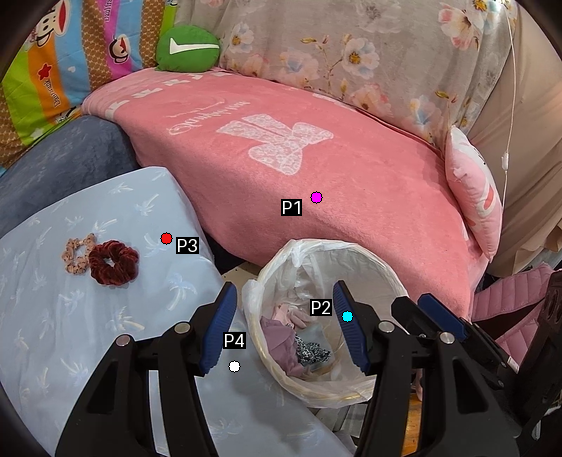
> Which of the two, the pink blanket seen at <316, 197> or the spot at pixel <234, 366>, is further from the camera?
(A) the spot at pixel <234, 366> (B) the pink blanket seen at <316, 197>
B
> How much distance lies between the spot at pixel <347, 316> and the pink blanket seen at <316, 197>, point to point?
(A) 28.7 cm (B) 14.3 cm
A
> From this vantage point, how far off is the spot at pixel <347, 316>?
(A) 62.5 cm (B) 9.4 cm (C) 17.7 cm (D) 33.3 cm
B
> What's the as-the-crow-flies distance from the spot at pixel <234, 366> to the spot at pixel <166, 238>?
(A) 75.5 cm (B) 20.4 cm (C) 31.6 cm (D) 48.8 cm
B
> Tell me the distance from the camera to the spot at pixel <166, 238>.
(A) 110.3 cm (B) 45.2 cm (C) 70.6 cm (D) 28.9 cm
D
